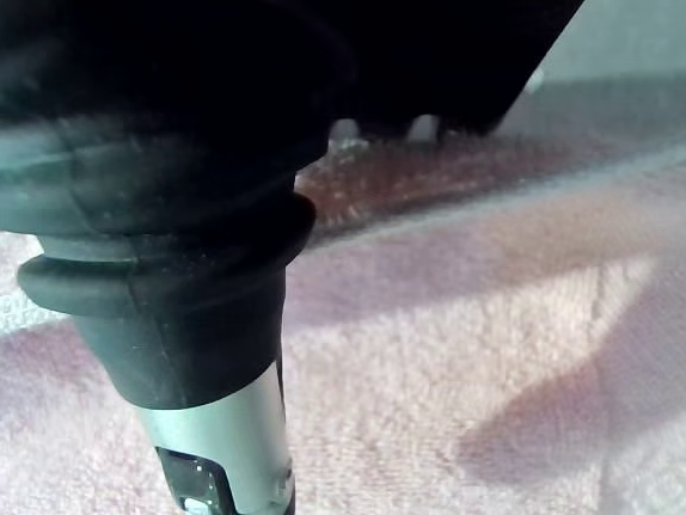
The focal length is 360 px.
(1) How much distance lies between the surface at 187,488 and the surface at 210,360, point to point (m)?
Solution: Looks like 0.03 metres.
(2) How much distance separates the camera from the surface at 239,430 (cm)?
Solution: I'd estimate 7 centimetres.
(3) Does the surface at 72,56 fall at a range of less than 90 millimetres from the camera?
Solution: yep
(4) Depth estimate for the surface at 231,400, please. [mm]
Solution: Roughly 66 millimetres from the viewpoint.
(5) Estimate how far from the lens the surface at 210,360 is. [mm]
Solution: Depth: 61 millimetres.
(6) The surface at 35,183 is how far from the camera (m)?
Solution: 0.05 metres, roughly.
